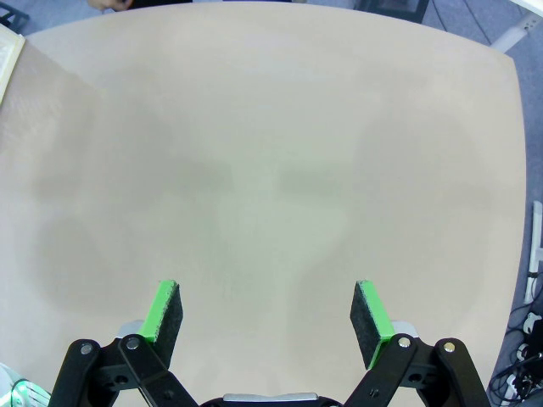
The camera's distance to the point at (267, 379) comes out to thirty-one centimetres.
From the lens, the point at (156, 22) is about thirty-four centimetres away.
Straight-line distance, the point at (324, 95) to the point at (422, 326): twenty-eight centimetres.
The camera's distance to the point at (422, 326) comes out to thirty centimetres.
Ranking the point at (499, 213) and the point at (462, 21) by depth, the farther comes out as the point at (462, 21).
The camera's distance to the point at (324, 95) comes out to thirty-two centimetres.
